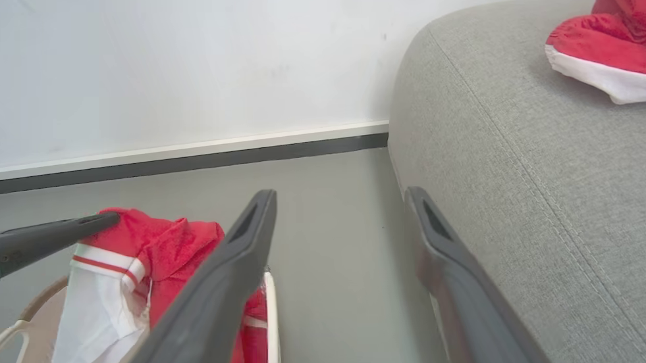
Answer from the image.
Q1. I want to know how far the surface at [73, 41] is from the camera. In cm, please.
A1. 56.3 cm

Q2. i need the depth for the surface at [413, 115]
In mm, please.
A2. 414 mm

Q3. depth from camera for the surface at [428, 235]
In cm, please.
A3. 8.8 cm

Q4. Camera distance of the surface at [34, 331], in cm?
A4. 39.3 cm

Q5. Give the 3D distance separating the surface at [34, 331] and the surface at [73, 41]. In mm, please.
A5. 453 mm

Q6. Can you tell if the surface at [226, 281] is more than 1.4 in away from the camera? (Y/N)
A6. Y

